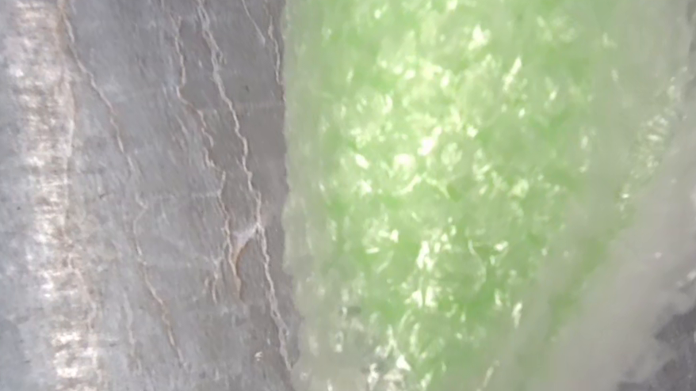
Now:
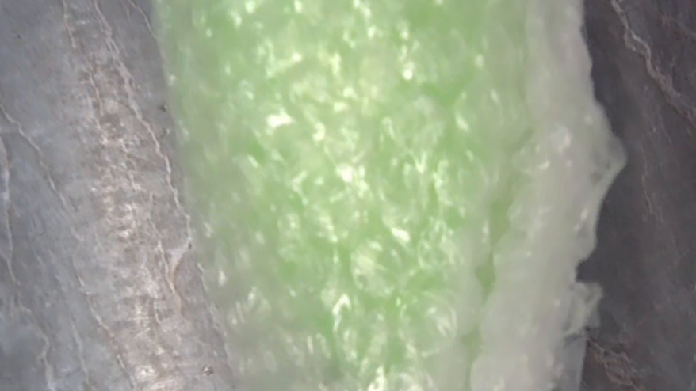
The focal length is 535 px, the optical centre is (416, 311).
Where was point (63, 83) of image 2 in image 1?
[146, 42]
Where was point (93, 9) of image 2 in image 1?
out of view
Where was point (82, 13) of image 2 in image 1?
out of view
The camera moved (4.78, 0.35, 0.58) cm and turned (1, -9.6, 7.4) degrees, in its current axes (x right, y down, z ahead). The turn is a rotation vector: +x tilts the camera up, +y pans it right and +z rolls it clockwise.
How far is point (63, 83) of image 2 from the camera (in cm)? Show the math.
Match in image 1: (146, 42)
Lens distortion: small, but non-square pixels can throw off triangulation
Depth by eye ≈ 16.4 cm
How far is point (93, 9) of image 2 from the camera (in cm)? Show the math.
Match in image 1: out of view, so can't triangulate
Depth by eye ≈ 16.4 cm
